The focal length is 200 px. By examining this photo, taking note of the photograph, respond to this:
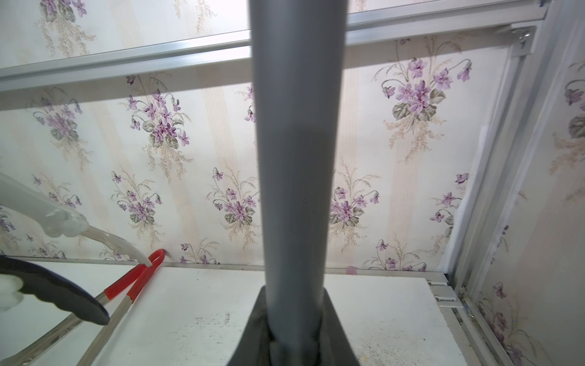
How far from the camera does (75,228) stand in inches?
6.40

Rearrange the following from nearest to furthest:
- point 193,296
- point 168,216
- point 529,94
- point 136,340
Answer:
point 529,94 < point 136,340 < point 193,296 < point 168,216

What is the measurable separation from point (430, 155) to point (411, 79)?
12.0 centimetres

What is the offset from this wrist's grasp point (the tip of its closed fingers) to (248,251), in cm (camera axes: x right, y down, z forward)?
(-10.8, 10.1, 38.2)

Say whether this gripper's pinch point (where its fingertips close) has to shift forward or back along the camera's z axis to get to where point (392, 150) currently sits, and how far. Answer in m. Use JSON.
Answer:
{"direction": "forward", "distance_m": 0.252}

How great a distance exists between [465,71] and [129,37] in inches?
20.48

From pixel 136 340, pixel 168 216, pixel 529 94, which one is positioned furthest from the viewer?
pixel 168 216

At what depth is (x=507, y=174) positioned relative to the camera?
303 mm

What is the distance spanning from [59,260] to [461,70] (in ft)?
3.133

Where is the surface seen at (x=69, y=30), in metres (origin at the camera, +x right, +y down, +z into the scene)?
(-0.373, -0.234, 0.340)

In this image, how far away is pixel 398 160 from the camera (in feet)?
1.154

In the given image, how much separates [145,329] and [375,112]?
510mm

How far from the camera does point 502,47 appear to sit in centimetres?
27.3

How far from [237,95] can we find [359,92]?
202 millimetres

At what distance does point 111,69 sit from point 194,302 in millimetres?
385

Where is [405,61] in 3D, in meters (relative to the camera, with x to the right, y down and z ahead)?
(0.158, -0.160, 0.294)

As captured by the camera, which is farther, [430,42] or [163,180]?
[163,180]

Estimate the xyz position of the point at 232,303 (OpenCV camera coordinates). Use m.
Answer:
(-0.114, 0.208, 0.376)

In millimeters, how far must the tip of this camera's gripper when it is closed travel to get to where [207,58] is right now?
313

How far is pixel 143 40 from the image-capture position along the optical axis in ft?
1.095

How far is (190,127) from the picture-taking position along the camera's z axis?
1.270 ft

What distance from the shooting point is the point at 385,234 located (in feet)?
1.347

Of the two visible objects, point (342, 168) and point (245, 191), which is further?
point (245, 191)

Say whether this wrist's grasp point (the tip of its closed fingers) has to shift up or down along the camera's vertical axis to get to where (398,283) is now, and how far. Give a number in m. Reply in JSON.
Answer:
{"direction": "down", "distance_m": 0.126}

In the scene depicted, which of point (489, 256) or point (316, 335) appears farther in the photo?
point (489, 256)

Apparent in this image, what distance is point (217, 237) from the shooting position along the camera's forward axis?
479 millimetres

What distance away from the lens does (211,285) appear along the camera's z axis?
0.413m
